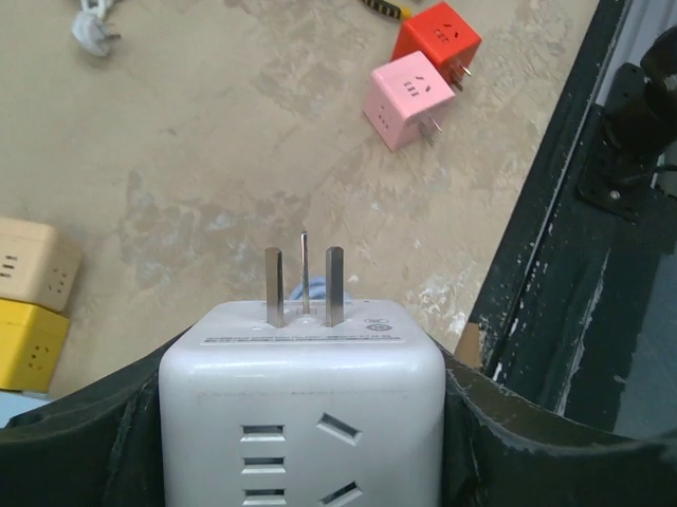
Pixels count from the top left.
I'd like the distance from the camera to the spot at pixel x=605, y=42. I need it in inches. About 21.4 inches.
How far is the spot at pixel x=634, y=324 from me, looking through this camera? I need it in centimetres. About 42.3 centimetres.
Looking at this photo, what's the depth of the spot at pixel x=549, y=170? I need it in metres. About 0.476 metres.
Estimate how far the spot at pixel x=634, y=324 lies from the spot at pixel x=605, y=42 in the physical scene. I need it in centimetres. About 34.5 centimetres.
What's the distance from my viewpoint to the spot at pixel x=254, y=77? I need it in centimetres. About 47.2 centimetres.
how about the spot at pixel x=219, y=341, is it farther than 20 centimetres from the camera No.
